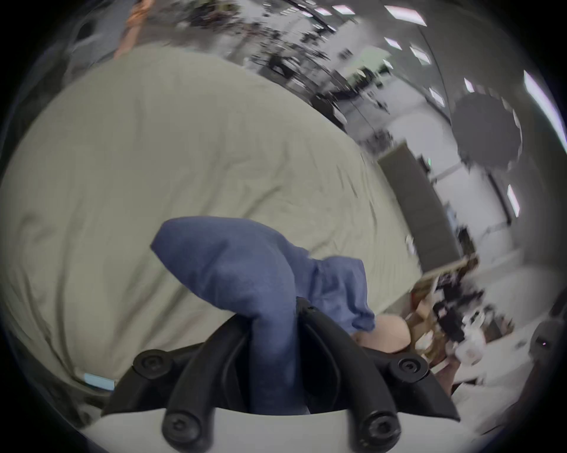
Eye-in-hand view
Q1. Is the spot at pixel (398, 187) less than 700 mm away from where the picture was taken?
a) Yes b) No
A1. b)

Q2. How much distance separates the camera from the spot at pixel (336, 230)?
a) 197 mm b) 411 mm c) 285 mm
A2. b)

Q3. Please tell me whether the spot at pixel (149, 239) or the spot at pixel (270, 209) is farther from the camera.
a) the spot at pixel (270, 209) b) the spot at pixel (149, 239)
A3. a)

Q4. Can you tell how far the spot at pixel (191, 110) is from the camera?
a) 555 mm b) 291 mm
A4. b)

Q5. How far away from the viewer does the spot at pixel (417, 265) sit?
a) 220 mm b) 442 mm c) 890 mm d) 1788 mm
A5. c)

